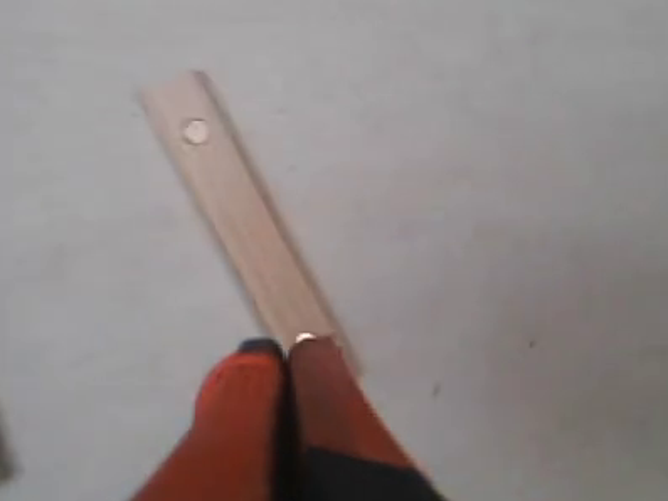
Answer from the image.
What's the distance between the surface at (x=569, y=59) and the surface at (x=76, y=283) in centimeters?
Answer:
I get 19.3 cm.
What's the distance between the surface at (x=453, y=264) and the surface at (x=376, y=170) in centimeters?
Answer:
I get 4.2 cm.
What's the distance between the surface at (x=148, y=295) and the surface at (x=347, y=120) in centimeters?
Answer:
I get 8.6 cm.
I want to know how far the surface at (x=376, y=170) is from the camera. I need it in centimeters.
Answer:
Roughly 27.5 cm from the viewpoint.
Would the surface at (x=569, y=59) be farther from the viewpoint than the surface at (x=76, y=283)? Reply YES or NO.
Answer:
YES.
I want to know how far the surface at (x=453, y=264) is from the camera. I need it in centimeters.
Answer:
The camera is 28.6 cm from the surface at (x=453, y=264).
Find the depth of the surface at (x=194, y=74). I need it in centimeters.
Answer:
It's roughly 25.0 cm from the lens.
60 cm — is the surface at (x=347, y=120) closer than that to the camera? Reply YES or NO.
Answer:
YES.
